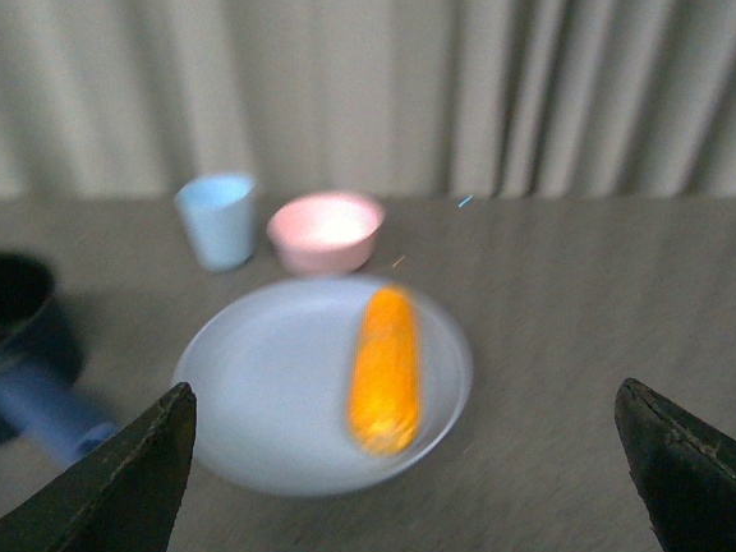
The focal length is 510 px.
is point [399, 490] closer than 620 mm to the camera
yes
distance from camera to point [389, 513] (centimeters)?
Depth: 31.9 cm.
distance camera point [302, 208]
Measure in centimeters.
It's about 59.6 cm away.
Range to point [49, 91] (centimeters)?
It's about 63.1 cm away.
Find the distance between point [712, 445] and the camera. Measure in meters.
Approximately 0.078 m.
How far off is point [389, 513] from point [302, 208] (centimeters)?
roughly 37.0 cm
